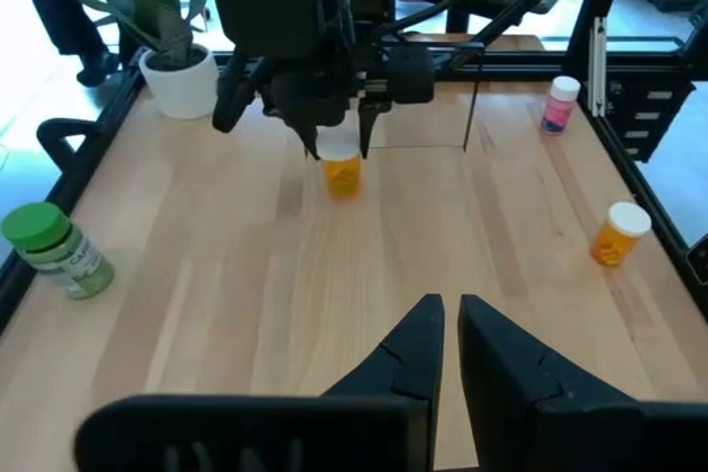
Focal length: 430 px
Prompt: A person stands across from the camera looking straight at it. To that person, is the like-coloured bottle at <619, 234> on the right or left side of the orange bottle at <341, 172>?
Response: left

Prompt: If the orange bottle at <341, 172> is tapped gently on its right side as the camera sees it, so it shifts a bit, are the like-coloured bottle at <619, 234> and the orange bottle at <341, 172> closer together or further apart afterwards?
Response: further apart

